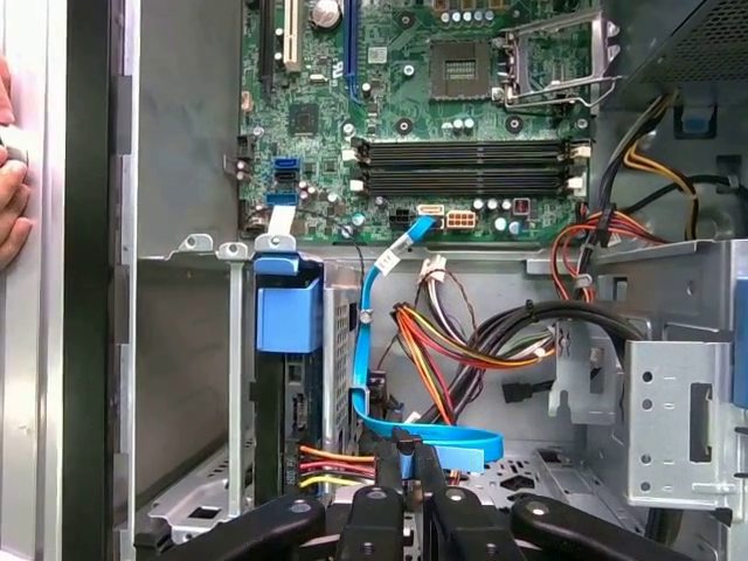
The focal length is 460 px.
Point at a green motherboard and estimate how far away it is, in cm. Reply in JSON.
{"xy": [375, 129], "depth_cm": 32.8}
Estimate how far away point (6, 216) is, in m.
0.36
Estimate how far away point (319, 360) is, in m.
0.20
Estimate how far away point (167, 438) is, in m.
0.25
